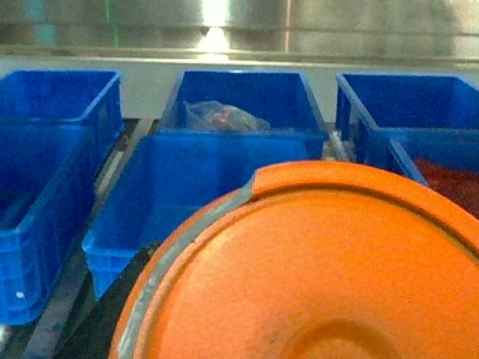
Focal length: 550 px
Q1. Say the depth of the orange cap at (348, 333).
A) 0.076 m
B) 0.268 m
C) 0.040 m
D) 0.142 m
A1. A

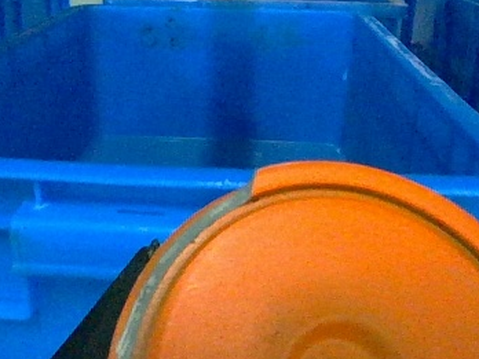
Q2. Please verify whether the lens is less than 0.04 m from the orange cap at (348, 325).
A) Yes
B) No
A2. B

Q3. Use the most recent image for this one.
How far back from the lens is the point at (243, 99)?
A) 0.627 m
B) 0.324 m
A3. A

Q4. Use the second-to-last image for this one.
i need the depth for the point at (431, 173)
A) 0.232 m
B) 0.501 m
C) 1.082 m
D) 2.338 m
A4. C

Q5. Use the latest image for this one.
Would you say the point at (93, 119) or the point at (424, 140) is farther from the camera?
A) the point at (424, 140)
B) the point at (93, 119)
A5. B

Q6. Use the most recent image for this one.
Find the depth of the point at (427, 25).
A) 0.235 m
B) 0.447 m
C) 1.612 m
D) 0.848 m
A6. D

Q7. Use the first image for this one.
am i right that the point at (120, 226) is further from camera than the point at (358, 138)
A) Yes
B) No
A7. B

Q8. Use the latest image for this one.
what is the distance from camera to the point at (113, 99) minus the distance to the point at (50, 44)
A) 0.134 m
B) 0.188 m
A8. A

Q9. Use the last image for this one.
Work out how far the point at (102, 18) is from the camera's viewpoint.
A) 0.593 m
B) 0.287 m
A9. A

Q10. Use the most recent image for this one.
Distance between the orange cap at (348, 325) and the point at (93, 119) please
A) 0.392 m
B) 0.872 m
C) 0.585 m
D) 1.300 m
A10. C

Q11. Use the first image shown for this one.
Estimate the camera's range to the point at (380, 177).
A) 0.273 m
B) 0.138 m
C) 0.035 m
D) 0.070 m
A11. D

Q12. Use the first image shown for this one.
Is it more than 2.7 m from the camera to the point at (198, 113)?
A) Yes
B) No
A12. B

